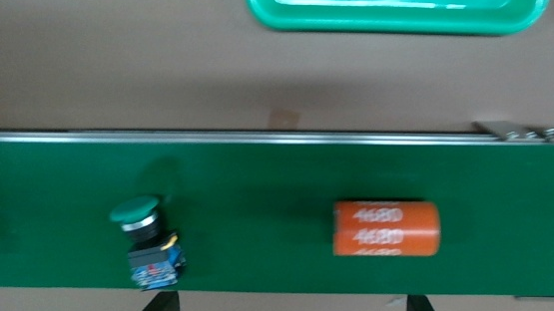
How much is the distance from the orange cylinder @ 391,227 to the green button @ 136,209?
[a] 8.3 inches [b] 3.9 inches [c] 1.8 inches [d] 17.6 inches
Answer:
[a]
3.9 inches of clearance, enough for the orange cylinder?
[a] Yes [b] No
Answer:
[a]
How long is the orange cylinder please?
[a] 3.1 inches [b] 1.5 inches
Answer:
[a]
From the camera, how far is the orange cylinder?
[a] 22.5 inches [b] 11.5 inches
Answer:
[b]
